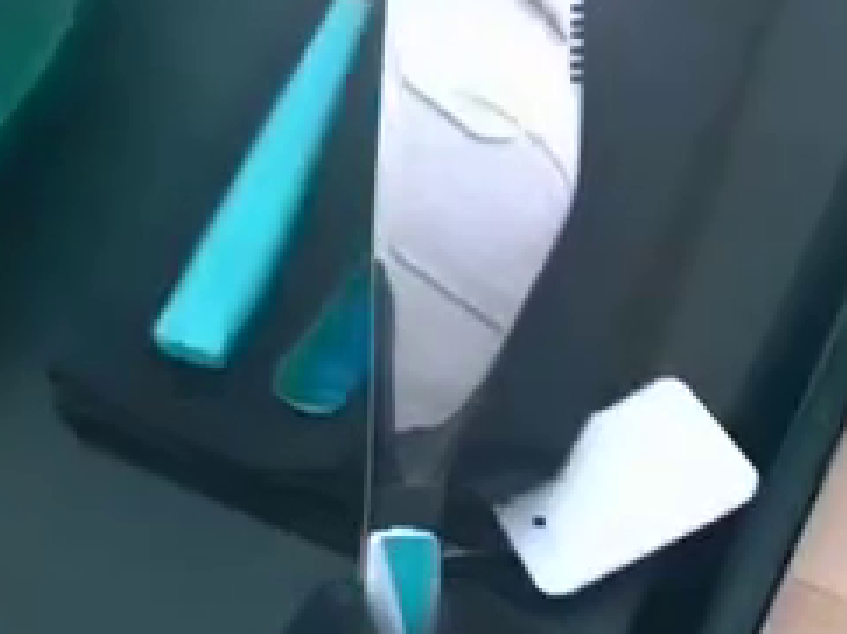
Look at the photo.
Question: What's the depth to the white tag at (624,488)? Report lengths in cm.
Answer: 22.2

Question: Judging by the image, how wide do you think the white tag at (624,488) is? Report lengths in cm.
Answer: 3.0

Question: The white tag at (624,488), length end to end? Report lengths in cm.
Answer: 4.7

